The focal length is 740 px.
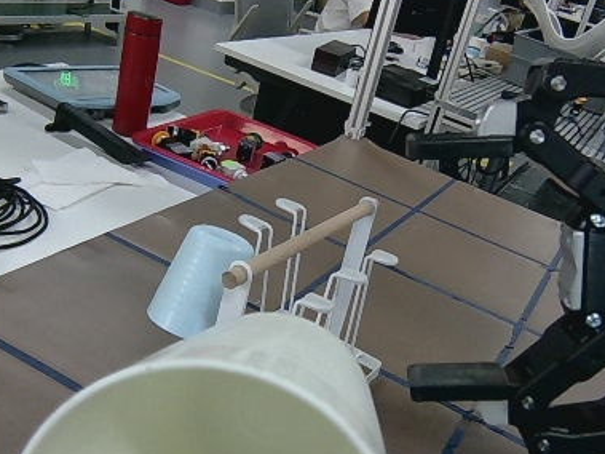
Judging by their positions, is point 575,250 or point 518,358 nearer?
point 575,250

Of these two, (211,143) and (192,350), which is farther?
(211,143)

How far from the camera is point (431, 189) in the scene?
1324 millimetres

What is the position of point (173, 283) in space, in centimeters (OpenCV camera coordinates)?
(-10.4, 4.6, 60.0)

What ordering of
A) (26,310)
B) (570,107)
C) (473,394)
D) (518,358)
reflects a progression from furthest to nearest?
1. (26,310)
2. (473,394)
3. (518,358)
4. (570,107)

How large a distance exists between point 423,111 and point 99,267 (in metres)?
1.34

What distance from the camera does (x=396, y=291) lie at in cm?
94.9

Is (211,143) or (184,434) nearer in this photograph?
(184,434)

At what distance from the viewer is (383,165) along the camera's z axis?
1375mm

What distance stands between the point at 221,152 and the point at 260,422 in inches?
46.00

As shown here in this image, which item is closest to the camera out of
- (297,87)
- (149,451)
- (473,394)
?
(149,451)

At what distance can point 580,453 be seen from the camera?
0.881ft

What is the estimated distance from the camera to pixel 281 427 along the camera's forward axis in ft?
0.70

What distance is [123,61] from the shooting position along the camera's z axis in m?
1.35

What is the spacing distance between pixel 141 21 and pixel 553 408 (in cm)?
118.1

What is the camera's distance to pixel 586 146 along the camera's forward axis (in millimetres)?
253

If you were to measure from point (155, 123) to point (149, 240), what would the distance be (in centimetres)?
57.9

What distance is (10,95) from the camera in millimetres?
1449

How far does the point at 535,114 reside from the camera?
0.24m

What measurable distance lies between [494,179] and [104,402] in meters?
0.23

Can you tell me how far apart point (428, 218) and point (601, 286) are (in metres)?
0.95

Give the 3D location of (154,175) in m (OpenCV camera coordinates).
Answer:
(-0.251, -0.088, 1.270)

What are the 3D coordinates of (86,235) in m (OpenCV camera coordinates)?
(-0.299, 0.013, 1.044)
